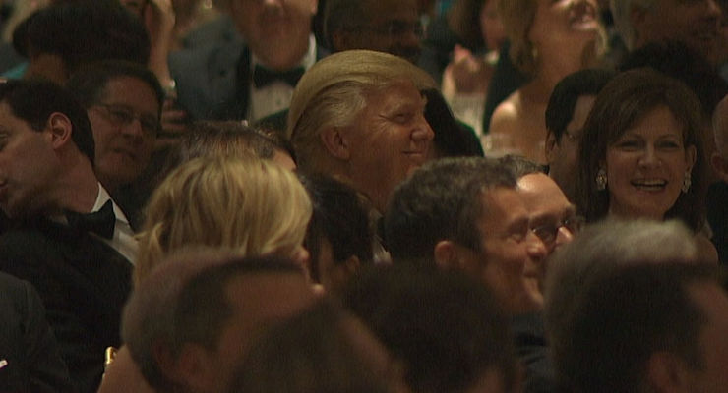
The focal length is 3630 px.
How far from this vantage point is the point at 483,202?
828cm

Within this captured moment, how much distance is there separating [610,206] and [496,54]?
5018mm

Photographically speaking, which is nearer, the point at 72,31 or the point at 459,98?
the point at 72,31

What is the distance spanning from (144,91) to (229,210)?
3.75 metres

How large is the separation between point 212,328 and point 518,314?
2.56 meters

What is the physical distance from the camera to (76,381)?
8.55m

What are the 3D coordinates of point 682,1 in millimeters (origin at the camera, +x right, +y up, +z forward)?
(1079, 662, 12320)

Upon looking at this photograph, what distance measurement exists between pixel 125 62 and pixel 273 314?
19.2 ft

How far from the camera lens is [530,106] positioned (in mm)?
12562

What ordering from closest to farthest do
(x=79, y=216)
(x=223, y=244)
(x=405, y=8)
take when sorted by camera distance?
(x=223, y=244), (x=79, y=216), (x=405, y=8)

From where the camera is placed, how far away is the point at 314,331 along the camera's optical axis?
178 inches

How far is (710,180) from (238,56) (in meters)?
2.37

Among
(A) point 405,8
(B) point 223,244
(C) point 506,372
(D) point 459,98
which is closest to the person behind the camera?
(C) point 506,372

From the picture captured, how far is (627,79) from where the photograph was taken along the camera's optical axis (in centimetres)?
1030

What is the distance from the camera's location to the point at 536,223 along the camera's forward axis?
344 inches

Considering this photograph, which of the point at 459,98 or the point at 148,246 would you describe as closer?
the point at 148,246

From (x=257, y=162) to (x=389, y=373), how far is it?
8.40 ft

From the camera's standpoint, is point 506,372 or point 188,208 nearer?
point 506,372

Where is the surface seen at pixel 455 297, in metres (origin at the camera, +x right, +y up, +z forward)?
(0.14, -0.15, 5.52)

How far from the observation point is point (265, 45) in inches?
492

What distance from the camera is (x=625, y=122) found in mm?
10211

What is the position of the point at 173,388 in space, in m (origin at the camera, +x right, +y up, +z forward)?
(-0.30, -0.30, 5.65)

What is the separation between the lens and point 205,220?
7.31 metres
